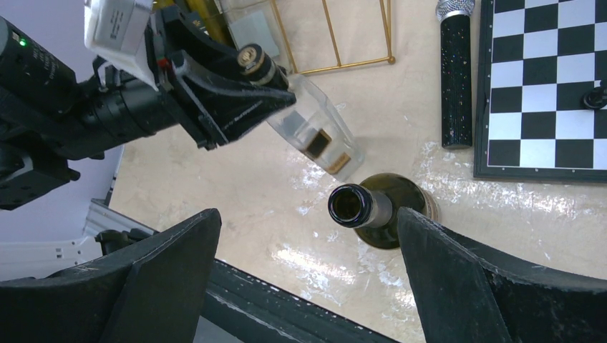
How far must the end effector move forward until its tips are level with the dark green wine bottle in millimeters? 38 millimeters
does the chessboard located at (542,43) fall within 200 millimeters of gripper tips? No
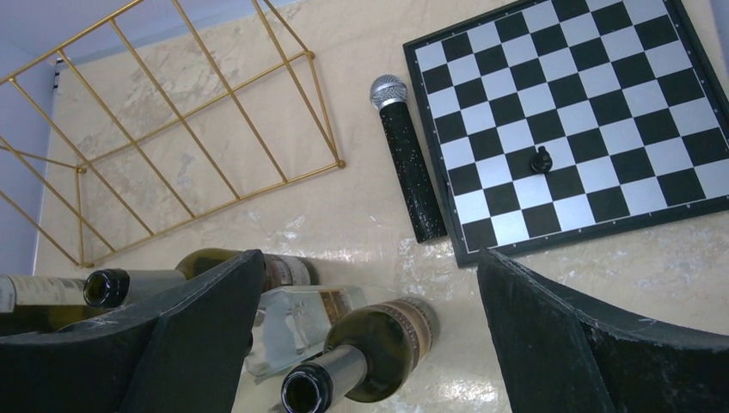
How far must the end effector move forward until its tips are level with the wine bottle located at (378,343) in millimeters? 40 millimeters
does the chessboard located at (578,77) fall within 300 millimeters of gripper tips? No
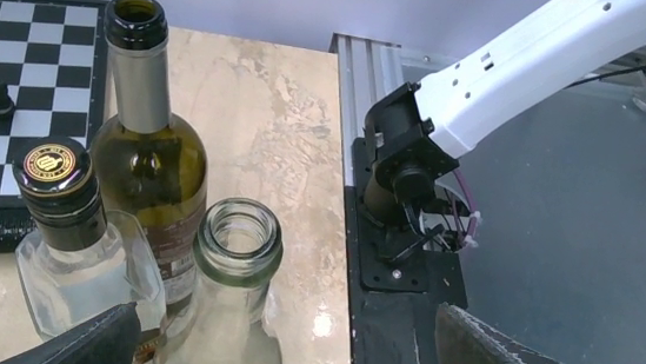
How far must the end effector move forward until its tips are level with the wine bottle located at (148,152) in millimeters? 149 millimeters
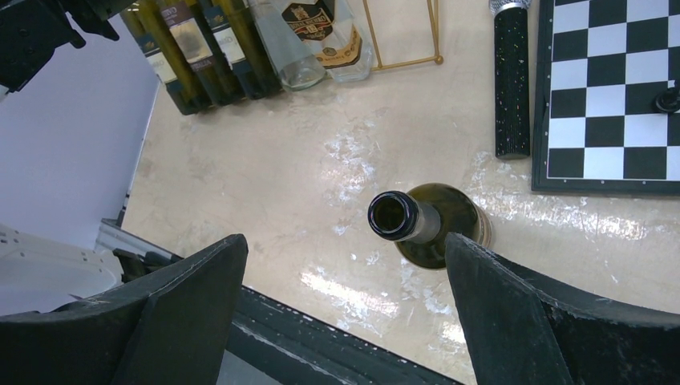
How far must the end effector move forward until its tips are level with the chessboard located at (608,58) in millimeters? 300 millimeters
